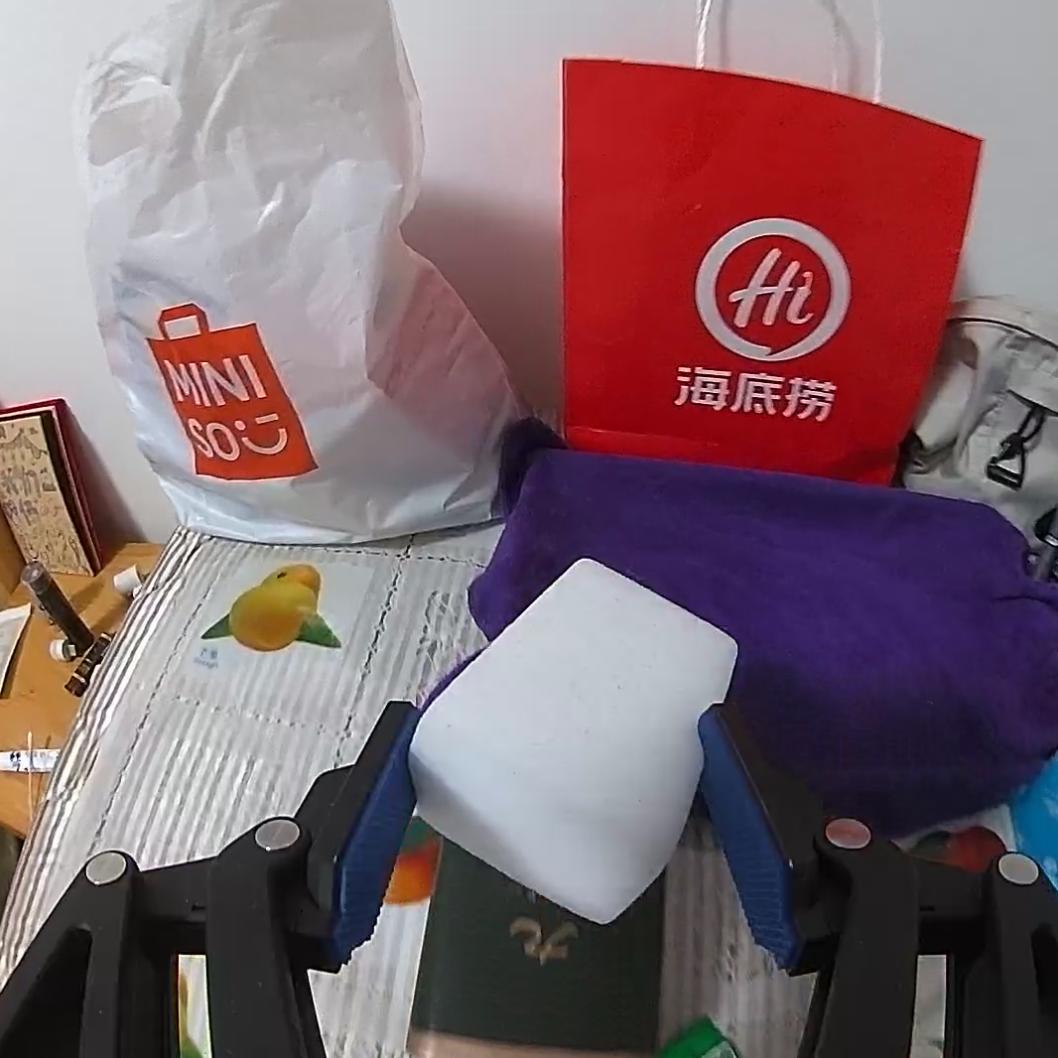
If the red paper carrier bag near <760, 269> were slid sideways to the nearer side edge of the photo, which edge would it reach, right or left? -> right
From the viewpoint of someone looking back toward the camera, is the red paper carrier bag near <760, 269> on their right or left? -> left
